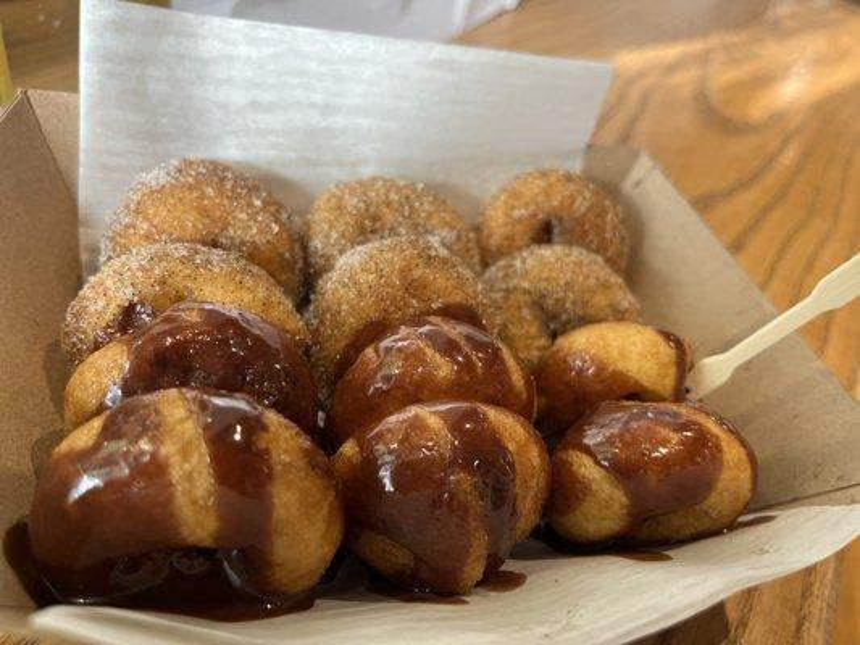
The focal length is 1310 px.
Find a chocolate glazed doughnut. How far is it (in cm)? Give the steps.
Position in the image: (184, 500)
Opposite edges: (33, 507), (336, 494)
Size in the image = sqrt((336 - 33)^2 + (507 - 494)^2) = 303 px
True size: about 5.3 cm
Distance = focal length * true size / size in the image = 1310 * 5.3 / 303 = 22.9 cm
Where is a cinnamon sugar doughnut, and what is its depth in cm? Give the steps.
Position in the image: (171, 286)
Opposite edges: (68, 308), (278, 286)
Size in the image = sqrt((278 - 68)^2 + (308 - 286)^2) = 211 px
True size: about 4.7 cm
Distance = focal length * true size / size in the image = 1310 * 4.7 / 211 = 29.2 cm
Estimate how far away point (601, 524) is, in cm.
28.0
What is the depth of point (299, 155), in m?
0.384
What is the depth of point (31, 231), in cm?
33.2
